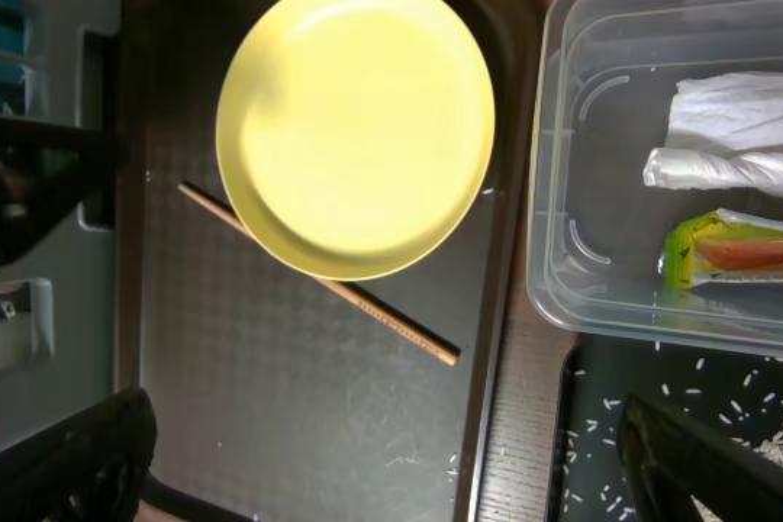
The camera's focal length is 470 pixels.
(1) The tray located at (341, 440) is the target. How far do I shift sideways and vertically to align (centimetres)? Roughly is fine. Tell me briefly.
Solution: 3 cm to the left and 18 cm down should do it.
(2) Is the thin wooden chopstick less than 9.5 cm away from the gripper tips or not? Yes or no?
Solution: No.
(3) Report the distance the tray located at (341, 440) lies ahead of the fingertips along the gripper's heading. (Unit: centimetres) Roughly is fine. Tell me briefly.
Solution: About 18 cm, forward only.
